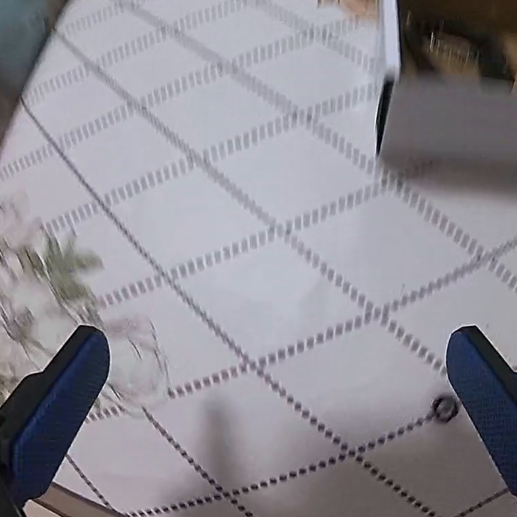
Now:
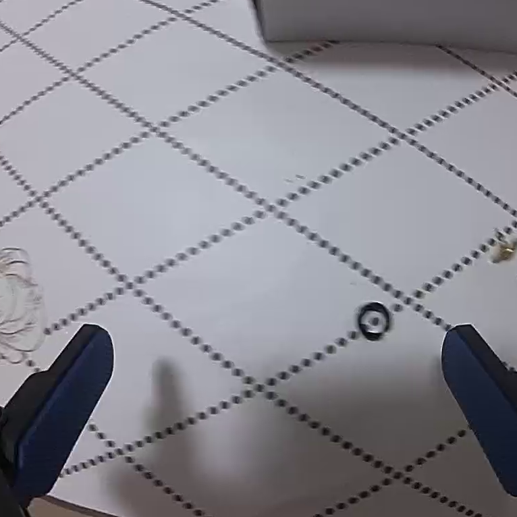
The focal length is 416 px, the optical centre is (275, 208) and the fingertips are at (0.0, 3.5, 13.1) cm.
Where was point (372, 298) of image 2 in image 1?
[447, 390]
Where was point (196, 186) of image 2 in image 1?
[314, 287]
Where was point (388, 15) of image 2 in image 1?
[490, 149]
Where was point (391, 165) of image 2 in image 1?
[477, 283]
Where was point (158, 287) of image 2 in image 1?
[277, 369]
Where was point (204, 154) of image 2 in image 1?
[323, 257]
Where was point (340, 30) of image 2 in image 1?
[445, 154]
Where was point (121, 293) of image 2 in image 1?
[244, 372]
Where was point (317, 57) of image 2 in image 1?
[424, 178]
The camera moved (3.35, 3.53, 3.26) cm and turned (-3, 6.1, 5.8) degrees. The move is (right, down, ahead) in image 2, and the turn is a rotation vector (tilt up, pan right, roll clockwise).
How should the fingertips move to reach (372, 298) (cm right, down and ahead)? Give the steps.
In image 1: (447, 390)
Lens distortion: too large to triangulate
Depth: about 14.9 cm
Right of the camera = (x - centre x) * depth / focal length = (372 - 275) * 14.9 / 416 = 3.5 cm
Down from the camera = (y - centre y) * depth / focal length = (298 - 208) * 14.9 / 416 = 3.2 cm
From the fingertips = (right, down, depth) - fingertips = (3.5, 3.2, 14.9) - (0.0, 3.5, 13.1) = (3.5, -0.3, 1.8) cm
If I closed now, would that point be between the fingertips? no
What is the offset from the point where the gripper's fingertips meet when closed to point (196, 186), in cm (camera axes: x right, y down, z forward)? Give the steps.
In image 1: (314, 287)
Lens distortion: small
Without the rotation = (314, 287) rotated by (3, -6.1, -5.8) degrees = (276, 262)
Shift in x = 276 - 196 = 80 px
Pixels from centre = 276 - 275 = 1 px
Depth = (focal length * move right - pixels from centre * move ahead) / shift = (416 * 3.35 - 1 * 3.26) / 80 = (1393.6 - 3.26) / 80 = 1390.34 / 80 = 17.4 cm
Right of the camera = (x - centre x) * depth / focal length = (196 - 275) * 17.4 / 416 = -3.3 cm
Down from the camera = (y - centre y) * depth / focal length = (186 - 208) * 17.4 / 416 = -0.9 cm
From the fingertips = (right, down, depth) - fingertips = (-3.3, -0.9, 17.4) - (0.0, 3.5, 13.1) = (-3.3, -4.4, 4.3) cm
If I closed now, would that point be between the fingertips? no
